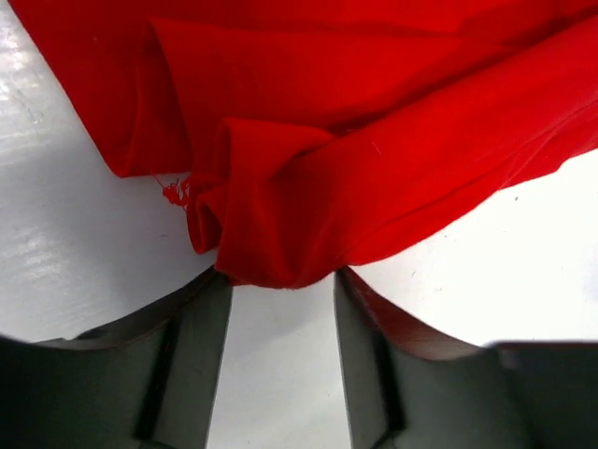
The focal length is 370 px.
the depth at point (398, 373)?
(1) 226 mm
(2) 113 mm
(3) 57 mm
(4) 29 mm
(3)
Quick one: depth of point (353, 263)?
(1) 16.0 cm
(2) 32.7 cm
(1)
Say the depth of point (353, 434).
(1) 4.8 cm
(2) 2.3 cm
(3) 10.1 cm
(3)
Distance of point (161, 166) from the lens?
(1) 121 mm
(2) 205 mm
(1)
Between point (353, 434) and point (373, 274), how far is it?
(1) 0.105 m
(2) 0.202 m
(1)
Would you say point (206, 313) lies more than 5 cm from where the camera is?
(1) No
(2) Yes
(2)
